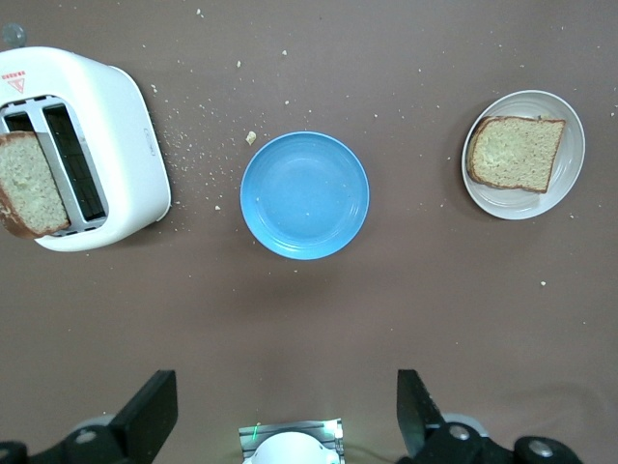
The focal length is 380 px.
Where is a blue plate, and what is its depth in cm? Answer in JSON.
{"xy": [305, 186], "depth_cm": 58.7}
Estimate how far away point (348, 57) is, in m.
0.549
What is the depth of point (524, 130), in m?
0.567
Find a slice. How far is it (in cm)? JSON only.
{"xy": [514, 149], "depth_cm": 57.4}
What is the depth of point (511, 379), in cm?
70.4
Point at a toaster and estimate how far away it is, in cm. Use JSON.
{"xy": [82, 105], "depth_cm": 39.5}
